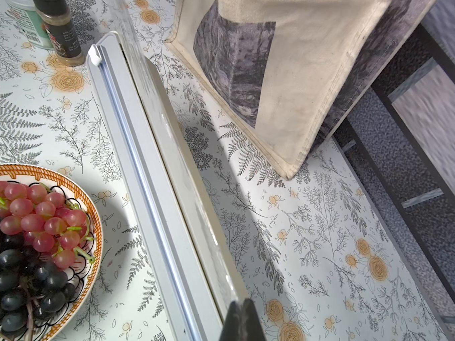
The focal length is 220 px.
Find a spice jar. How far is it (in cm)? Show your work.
Pixel: (54, 19)
Opposite edges: (45, 27), (70, 15)
Apparent size = √((70 − 45)² + (27 − 15)²) = 28 px
Actual size ≈ 4.1 cm
Distance = focal length × actual size ÷ apparent size = 220 × 4.1 ÷ 28 = 32.2 cm
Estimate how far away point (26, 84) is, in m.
0.351
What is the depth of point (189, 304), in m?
0.183
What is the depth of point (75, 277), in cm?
26.3
